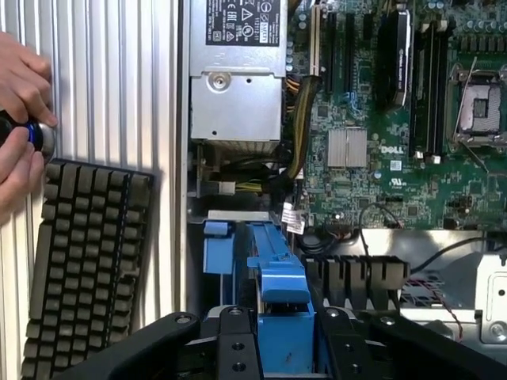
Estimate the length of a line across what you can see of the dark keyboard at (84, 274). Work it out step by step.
Physical span: about 12.0 cm
Endpoints: (34, 268), (137, 282)
Span in pixels = sqrt((137 - 34)^2 + (282 - 268)^2) = 104 px
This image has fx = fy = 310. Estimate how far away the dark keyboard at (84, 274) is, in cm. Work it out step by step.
Distance = focal length * physical span / span in pixels = 310 * 12.0 / 104 = 35.8 cm
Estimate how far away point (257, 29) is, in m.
0.212
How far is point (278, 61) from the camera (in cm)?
21.4
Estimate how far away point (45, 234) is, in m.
0.359
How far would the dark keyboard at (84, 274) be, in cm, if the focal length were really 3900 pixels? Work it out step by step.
Distance = focal length * physical span / span in pixels = 3900 * 12.0 / 104 = 450.0 cm
